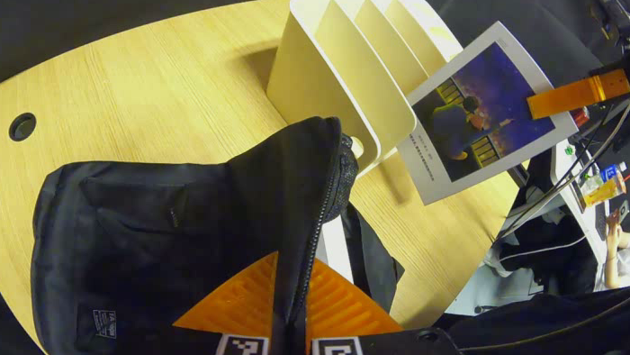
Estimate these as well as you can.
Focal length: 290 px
The black fabric schoolbag located at (145, 240) sits 0.290 m from the camera.
The spot at pixel (190, 136) sits 0.391 m from the camera.
The spot at pixel (56, 103) sits 0.322 m from the camera.
The spot at pixel (323, 211) sits 0.127 m from the camera.
The spot at pixel (410, 285) sits 0.416 m from the camera.
The spot at pixel (139, 316) sits 0.245 m from the camera.
Measured point to point, the black fabric schoolbag located at (145, 240) and the spot at pixel (344, 308) are 0.285 m apart.
The segment joining the spot at pixel (56, 103) and the spot at pixel (323, 211) has a length of 0.500 m.
